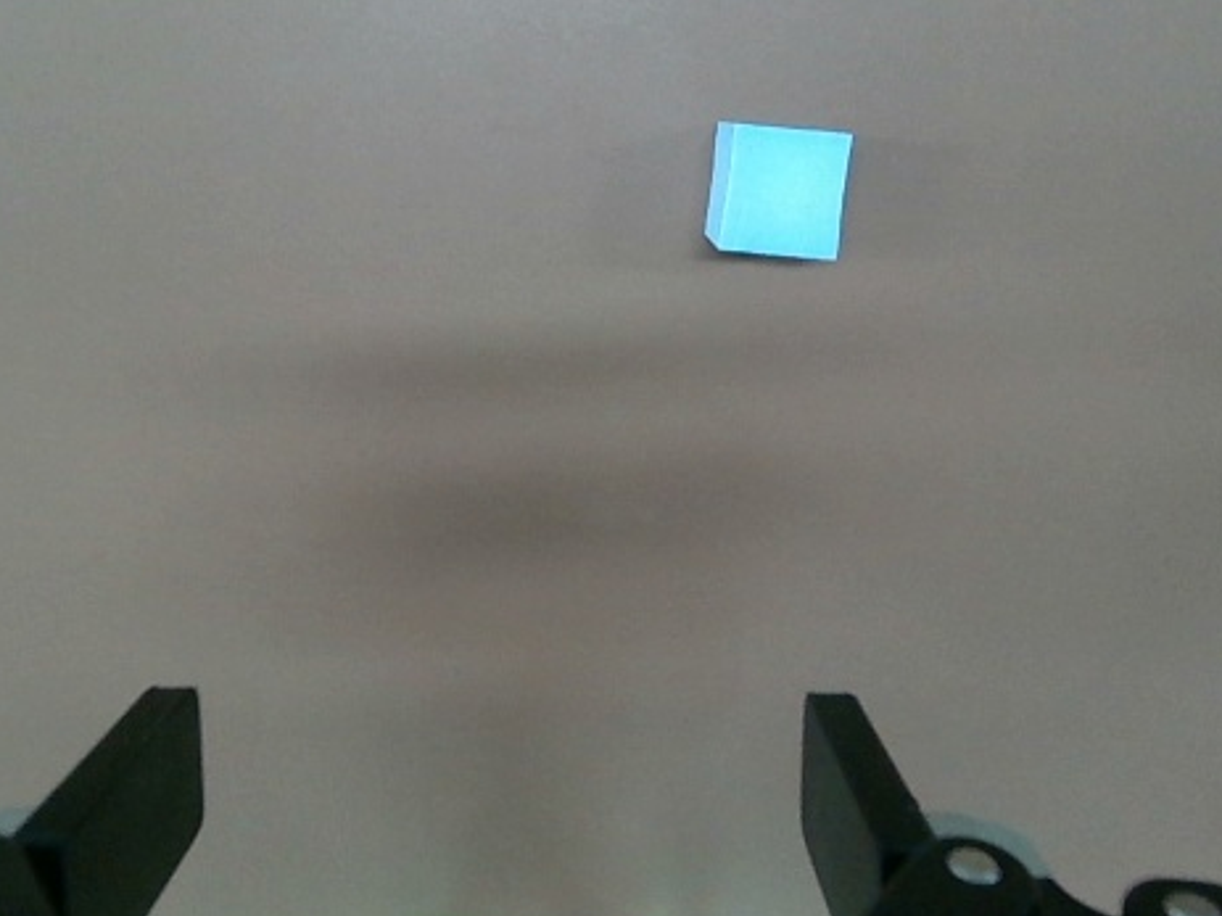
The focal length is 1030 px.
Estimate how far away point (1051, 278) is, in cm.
56.0
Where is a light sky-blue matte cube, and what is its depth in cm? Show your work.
Position in the image: (777, 194)
Opposite edges: (712, 184), (844, 198)
Size in pixels = sqrt((844 - 712)^2 + (198 - 184)^2) = 133 px
True size ≈ 6.6 cm
Depth = focal length * true size / size in pixels = 1030 * 6.6 / 133 = 51.1 cm
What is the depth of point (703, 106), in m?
0.541
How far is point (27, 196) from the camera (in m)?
0.555
